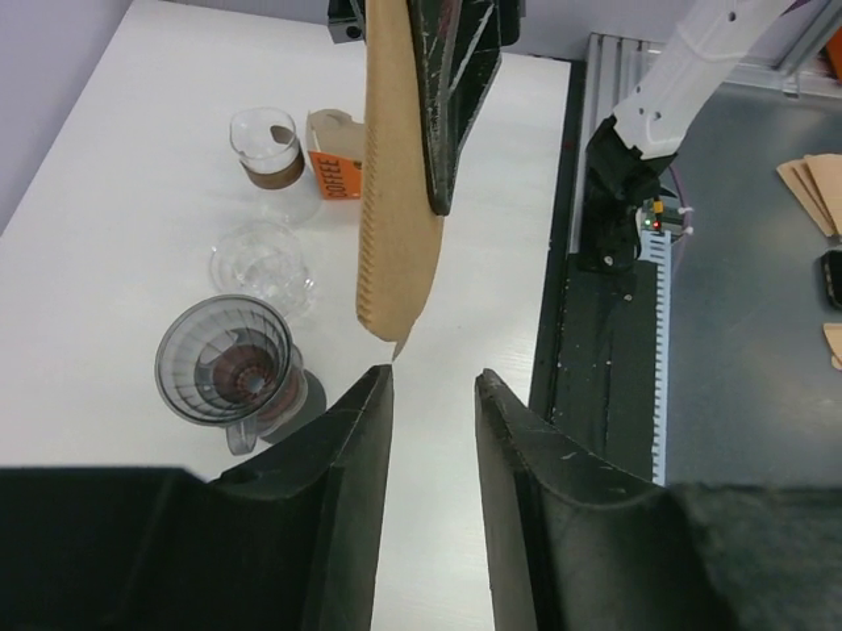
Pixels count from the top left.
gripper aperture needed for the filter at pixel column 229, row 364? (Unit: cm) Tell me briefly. Close to 10.0 cm.
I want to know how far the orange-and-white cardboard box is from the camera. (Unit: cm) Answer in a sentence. It's roughly 58.7 cm from the lens.
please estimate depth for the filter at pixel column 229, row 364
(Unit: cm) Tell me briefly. Estimated at 45.0 cm.
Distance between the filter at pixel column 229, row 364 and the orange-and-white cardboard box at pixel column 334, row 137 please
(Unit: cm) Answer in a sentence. The distance is about 29.1 cm.
